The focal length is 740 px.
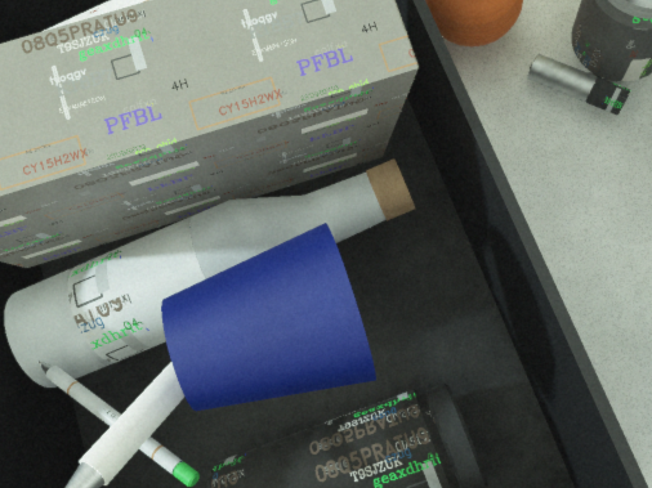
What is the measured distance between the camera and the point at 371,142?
1.296 ft

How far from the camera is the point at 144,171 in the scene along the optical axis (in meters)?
0.315

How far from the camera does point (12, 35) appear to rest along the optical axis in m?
0.474

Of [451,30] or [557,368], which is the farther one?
[451,30]

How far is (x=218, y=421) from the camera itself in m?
0.485

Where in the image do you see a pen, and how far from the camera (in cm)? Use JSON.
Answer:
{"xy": [112, 416], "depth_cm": 37.6}

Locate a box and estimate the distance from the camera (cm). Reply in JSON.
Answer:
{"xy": [159, 110], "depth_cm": 29.1}

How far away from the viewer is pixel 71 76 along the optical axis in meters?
0.292

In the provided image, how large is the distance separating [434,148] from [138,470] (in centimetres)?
28.7

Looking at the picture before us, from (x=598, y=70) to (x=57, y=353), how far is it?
0.384 m

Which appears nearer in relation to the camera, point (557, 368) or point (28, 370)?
point (557, 368)

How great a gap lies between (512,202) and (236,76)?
0.425ft

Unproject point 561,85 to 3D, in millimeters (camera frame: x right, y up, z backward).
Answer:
(158, 106, -492)

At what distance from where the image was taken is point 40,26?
0.475 meters

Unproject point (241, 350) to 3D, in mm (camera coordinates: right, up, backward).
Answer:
(-35, -44, -307)

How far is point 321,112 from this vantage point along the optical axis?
1.026 ft

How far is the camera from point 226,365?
0.309 meters

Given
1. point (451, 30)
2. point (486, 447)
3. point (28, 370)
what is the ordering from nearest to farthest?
point (28, 370)
point (486, 447)
point (451, 30)

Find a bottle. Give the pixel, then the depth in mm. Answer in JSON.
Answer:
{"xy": [172, 259], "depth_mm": 391}
